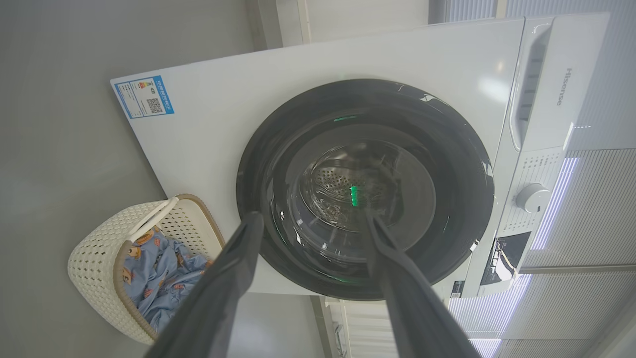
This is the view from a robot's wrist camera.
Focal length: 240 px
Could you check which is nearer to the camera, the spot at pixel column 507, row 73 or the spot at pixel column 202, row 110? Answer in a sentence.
The spot at pixel column 507, row 73 is the nearer one.
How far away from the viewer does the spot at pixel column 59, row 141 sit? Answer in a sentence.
It's about 0.355 m away.
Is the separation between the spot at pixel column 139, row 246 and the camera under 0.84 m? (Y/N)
Y
